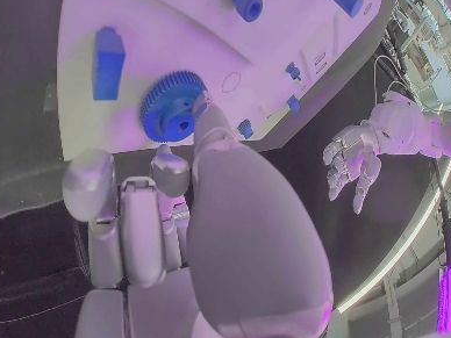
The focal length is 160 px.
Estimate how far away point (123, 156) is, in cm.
14.8
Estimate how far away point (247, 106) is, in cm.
20.8
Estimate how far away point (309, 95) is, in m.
0.33
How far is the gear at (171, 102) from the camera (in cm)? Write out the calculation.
Physical span ≈ 5.4 cm
Opposite edges: (159, 142), (181, 71)
Apparent span = √((181 − 159)² + (142 − 71)²) = 74 px
Distance from the camera = focal length × physical span ÷ apparent span = 160 × 5.4 ÷ 74 = 11.7 cm
